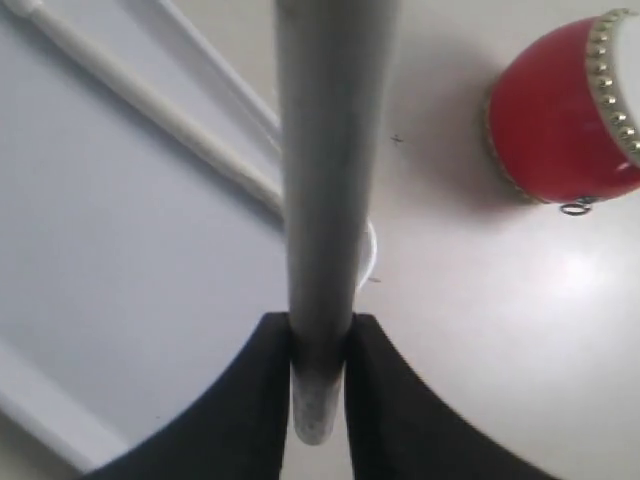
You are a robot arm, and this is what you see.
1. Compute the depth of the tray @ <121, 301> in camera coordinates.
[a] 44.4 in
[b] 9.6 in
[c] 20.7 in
[b] 9.6 in
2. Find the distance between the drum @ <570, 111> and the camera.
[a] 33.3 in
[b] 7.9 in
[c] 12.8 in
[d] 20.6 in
[c] 12.8 in
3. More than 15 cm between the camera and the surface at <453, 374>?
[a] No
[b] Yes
[b] Yes
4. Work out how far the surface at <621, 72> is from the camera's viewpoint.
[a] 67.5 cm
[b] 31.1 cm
[b] 31.1 cm
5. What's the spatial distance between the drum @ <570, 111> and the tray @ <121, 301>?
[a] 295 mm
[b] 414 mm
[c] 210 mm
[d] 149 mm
[a] 295 mm
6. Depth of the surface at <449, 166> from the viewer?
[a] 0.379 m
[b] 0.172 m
[a] 0.379 m
